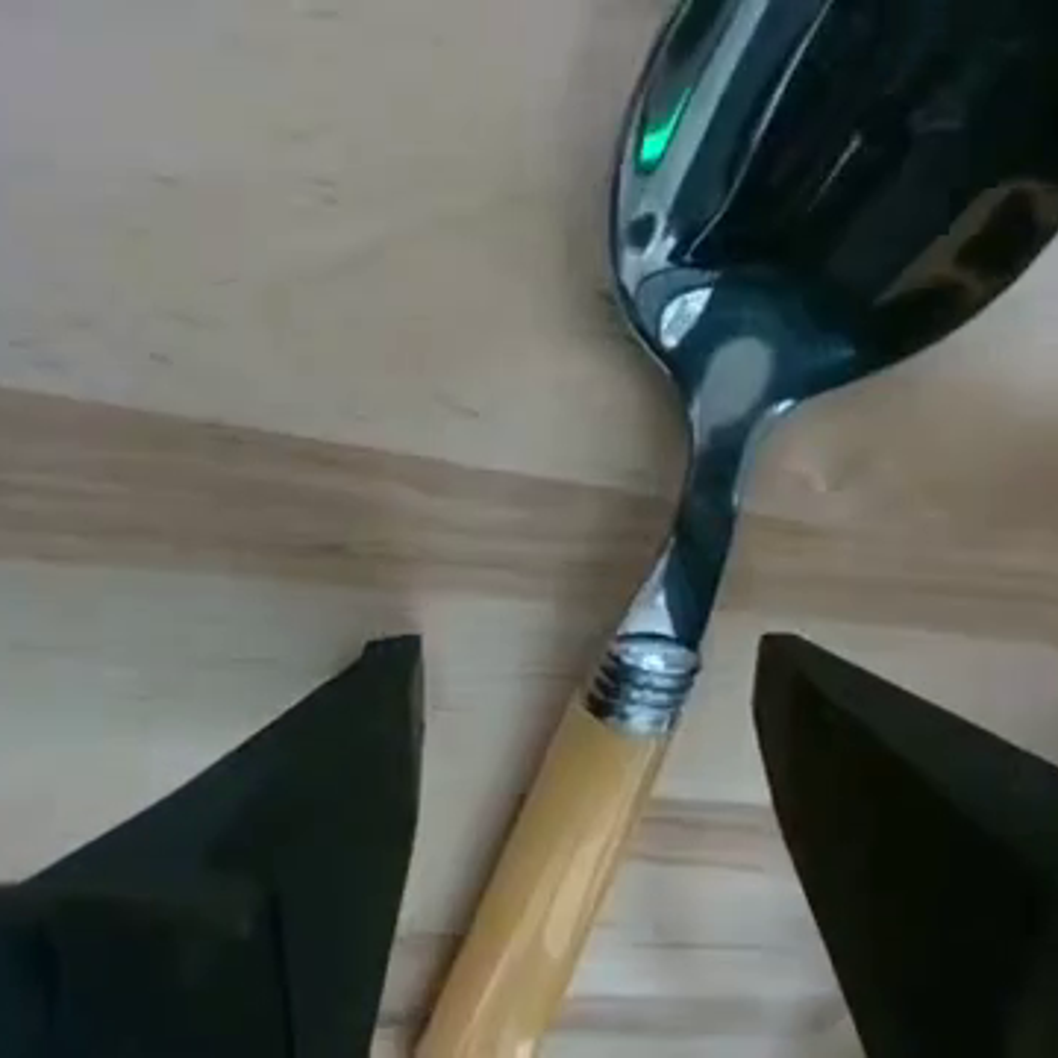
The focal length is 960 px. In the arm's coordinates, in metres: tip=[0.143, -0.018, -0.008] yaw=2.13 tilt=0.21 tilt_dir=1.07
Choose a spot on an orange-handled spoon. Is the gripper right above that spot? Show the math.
Orange-handled spoon: pixel (689, 559)
Spot straight below the gripper: (611, 681)
Offset right in the picture ≈ 0.006 m
Offset up in the picture ≈ 0.017 m
Picture right, in the arm's axes = (cos(yaw), sin(yaw)) = (cos(2.13), sin(2.13)) = (-0.531, 0.848)
Picture up, in the arm's axes = (-sin(yaw), cos(yaw)) = (-0.848, -0.531)
Move = offset right × picture right + offset up × picture up = 0.006 × (-0.531, 0.848) + 0.017 × (-0.848, -0.531) = (-0.018, -0.004) m
Target = tip + move = (0.143, -0.018) + (-0.018, -0.004) = (0.125, -0.022) m
Distance to move = √((-0.018)² + (-0.004)²) = 0.018 m
Lined up (within 0.02 m)? 0.018 < 0.02, so yes
